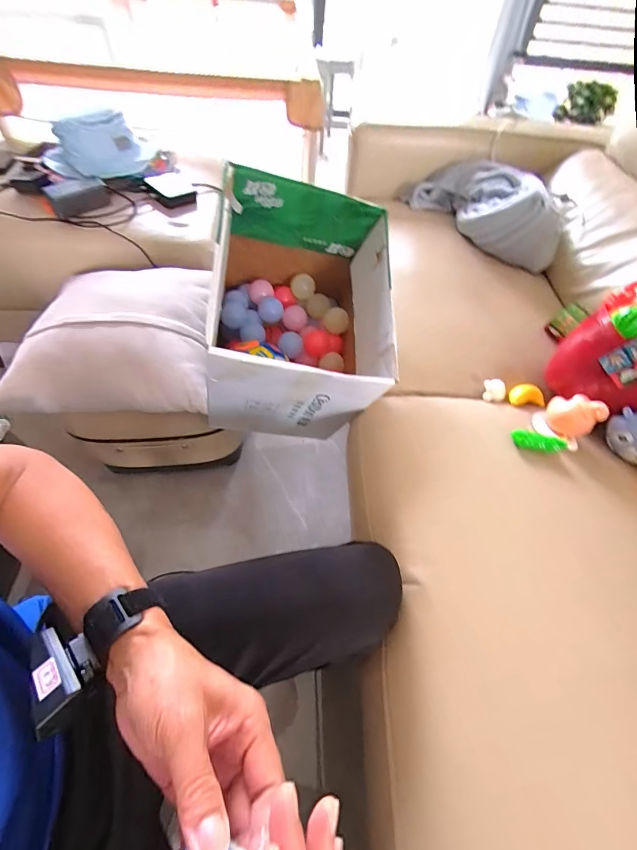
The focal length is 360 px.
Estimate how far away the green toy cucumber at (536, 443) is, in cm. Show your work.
Edge pixels: (510, 436), (568, 448)
True size ≈ 9.4 cm
Apparent size = sqrt((568 - 510)^2 + (448 - 436)^2) = 59 px
Distance = focal length * true size / apparent size = 360 * 9.4 / 59 = 57.4 cm
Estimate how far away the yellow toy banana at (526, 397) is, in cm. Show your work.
Edge pixels: (507, 395), (544, 396)
True size ≈ 7.0 cm
Apparent size = sqrt((544 - 507)^2 + (396 - 395)^2) = 37 px
Distance = focal length * true size / apparent size = 360 * 7.0 / 37 = 68.1 cm
